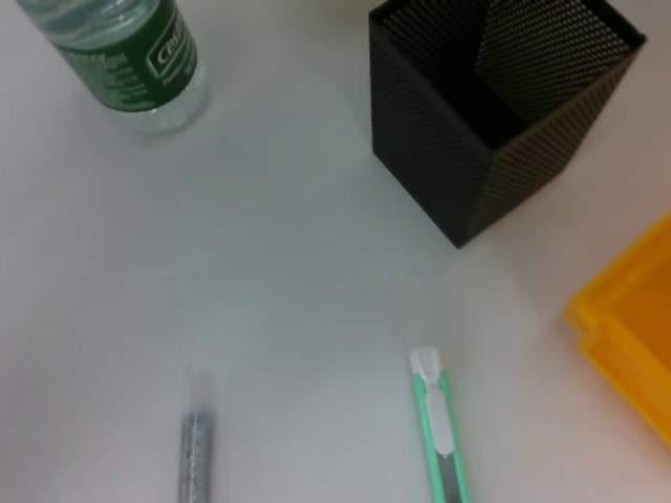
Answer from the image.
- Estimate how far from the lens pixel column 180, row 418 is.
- Depth: 30 centimetres.
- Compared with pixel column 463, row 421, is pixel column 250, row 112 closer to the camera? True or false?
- false
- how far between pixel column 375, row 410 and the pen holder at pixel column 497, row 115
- ~16 centimetres
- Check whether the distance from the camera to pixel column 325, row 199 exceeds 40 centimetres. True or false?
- false
